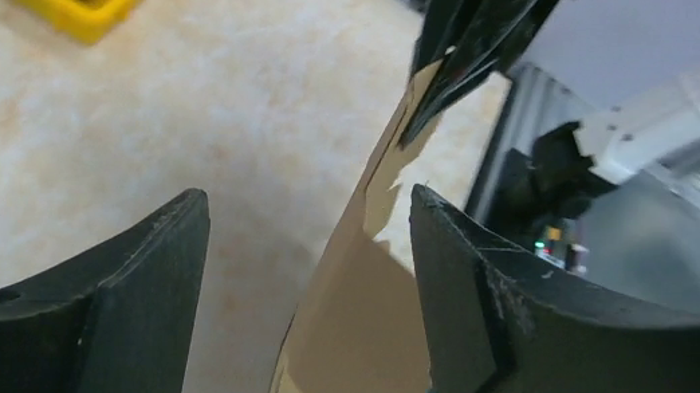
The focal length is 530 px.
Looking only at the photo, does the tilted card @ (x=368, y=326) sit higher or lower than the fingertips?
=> lower
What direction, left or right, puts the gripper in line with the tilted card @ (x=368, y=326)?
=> right
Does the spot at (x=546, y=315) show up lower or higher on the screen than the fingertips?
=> lower
